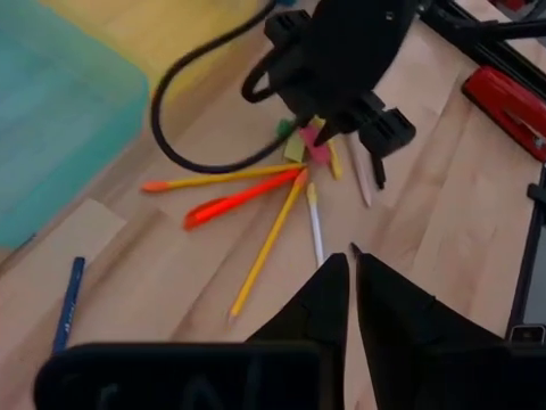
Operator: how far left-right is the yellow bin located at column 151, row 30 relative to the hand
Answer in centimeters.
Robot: left: 20.8 centimeters
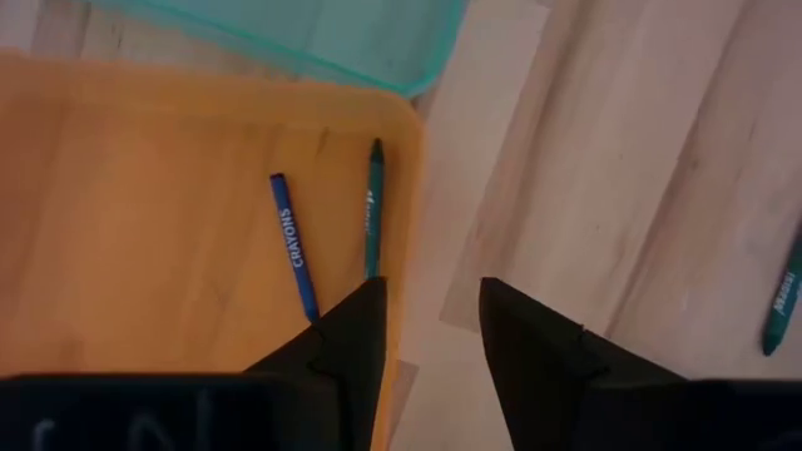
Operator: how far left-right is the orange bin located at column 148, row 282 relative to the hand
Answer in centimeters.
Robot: left: 15.0 centimeters
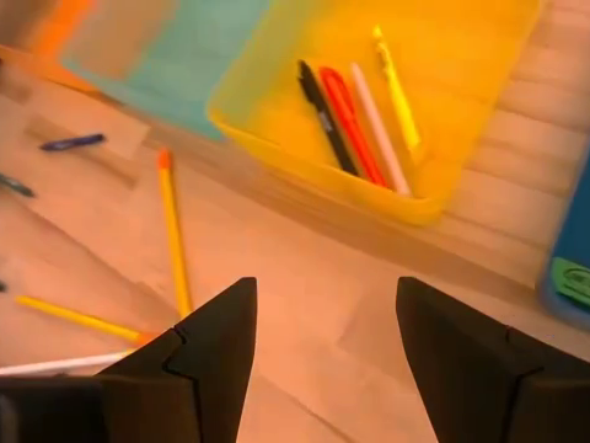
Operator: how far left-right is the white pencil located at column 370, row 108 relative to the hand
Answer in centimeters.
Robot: right: 4.9 centimeters
